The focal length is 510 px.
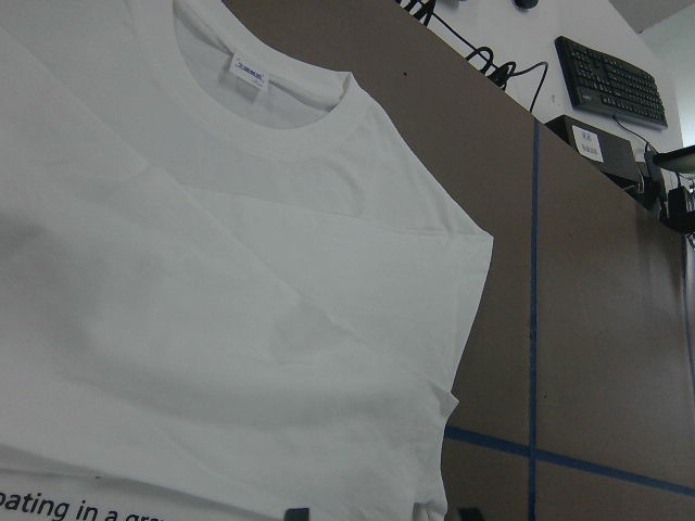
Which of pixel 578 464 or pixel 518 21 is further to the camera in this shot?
pixel 518 21

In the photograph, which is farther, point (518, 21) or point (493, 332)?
point (518, 21)

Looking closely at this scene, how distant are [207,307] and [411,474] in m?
0.20

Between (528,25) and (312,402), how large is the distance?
2.810 feet

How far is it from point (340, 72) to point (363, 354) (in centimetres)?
24.1

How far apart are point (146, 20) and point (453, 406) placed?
1.188 ft

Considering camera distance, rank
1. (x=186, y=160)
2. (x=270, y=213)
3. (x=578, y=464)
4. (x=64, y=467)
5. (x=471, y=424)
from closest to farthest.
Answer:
(x=64, y=467) < (x=186, y=160) < (x=270, y=213) < (x=471, y=424) < (x=578, y=464)

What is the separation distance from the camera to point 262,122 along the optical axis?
0.38 metres

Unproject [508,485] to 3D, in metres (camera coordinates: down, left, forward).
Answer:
(0.199, -0.143, 0.451)

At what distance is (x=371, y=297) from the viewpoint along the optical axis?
1.307ft

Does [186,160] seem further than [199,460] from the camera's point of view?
Yes

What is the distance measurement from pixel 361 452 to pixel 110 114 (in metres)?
0.28

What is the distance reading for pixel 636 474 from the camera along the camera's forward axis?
0.59 meters

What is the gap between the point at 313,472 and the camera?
0.33 meters

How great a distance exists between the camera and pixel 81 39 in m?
0.31

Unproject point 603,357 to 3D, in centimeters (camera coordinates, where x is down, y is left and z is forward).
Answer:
(11.3, -30.5, 60.4)

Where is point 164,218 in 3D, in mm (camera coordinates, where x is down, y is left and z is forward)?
(-28, 113, 312)

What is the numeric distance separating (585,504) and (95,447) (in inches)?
18.81

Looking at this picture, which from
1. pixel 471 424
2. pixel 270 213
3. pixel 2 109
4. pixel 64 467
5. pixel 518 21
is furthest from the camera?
pixel 518 21

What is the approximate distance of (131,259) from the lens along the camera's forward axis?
0.29m

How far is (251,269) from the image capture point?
34.0 cm

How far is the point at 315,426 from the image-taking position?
1.112 feet

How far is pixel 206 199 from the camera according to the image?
1.094 feet
